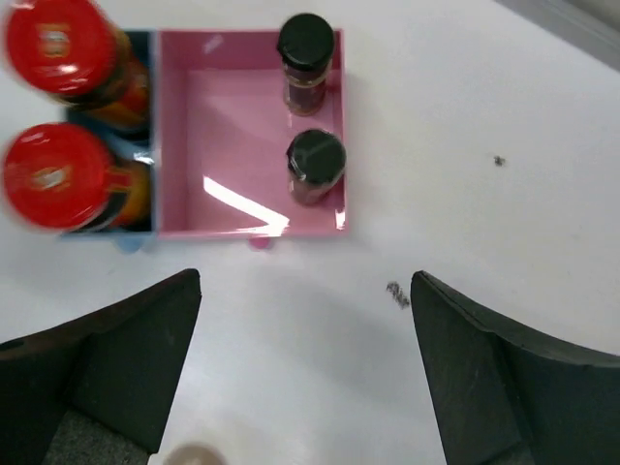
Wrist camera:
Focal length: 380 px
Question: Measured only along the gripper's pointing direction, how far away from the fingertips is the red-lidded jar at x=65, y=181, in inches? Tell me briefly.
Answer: 3.0 inches along the approach axis.

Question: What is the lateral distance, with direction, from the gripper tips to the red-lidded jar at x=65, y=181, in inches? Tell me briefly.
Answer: Should be 5.5 inches left.

